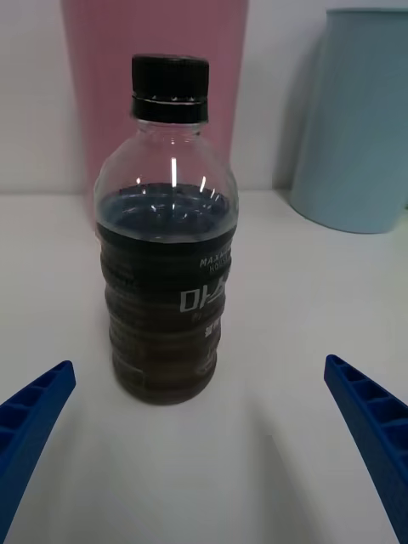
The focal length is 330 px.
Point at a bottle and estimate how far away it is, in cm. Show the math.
Location: (166, 246)
Edge pixels: (97, 229), (235, 229)
Apparent size = 235 - 97 = 138 px
Real size: about 6.3 cm
Depth = focal length * real size / apparent size = 330 * 6.3 / 138 = 15.1 cm
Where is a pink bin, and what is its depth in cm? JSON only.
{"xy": [104, 68], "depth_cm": 24.8}
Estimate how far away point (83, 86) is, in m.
0.27
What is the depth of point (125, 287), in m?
0.16
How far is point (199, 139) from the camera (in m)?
0.14
